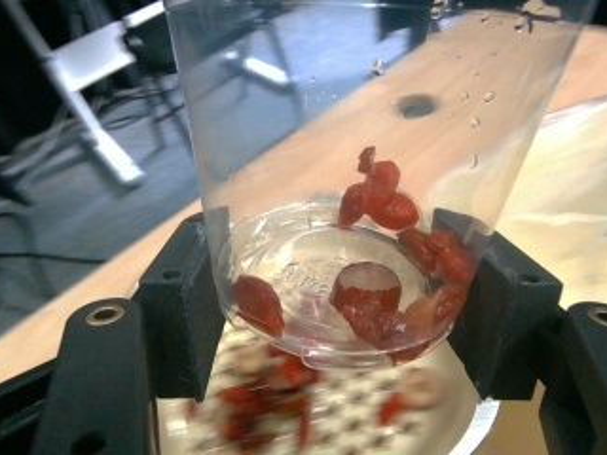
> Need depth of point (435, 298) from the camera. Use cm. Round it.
8
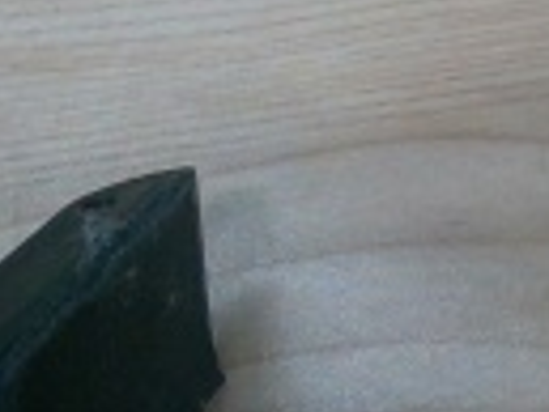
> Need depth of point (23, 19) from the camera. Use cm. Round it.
14
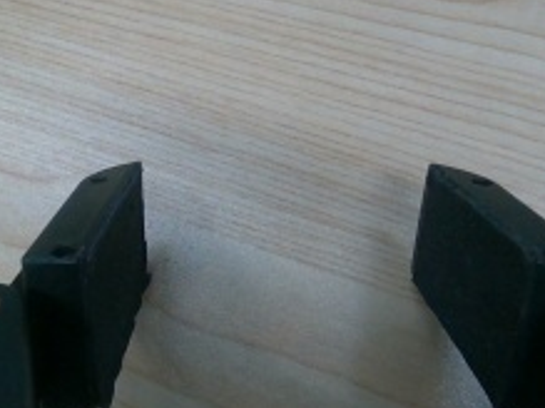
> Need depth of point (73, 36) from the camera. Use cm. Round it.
14
